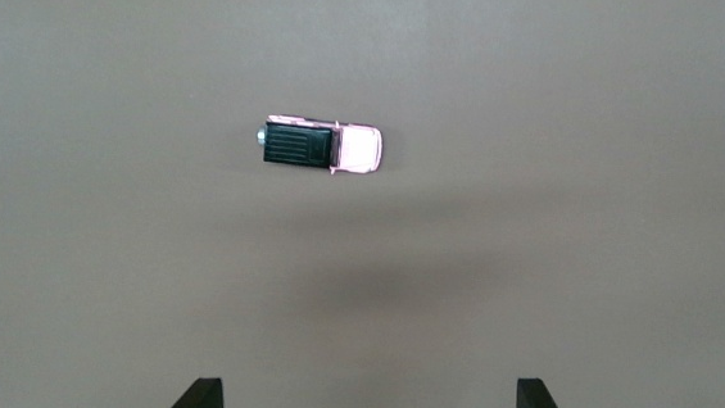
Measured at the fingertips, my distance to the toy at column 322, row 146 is 38.6 centimeters.
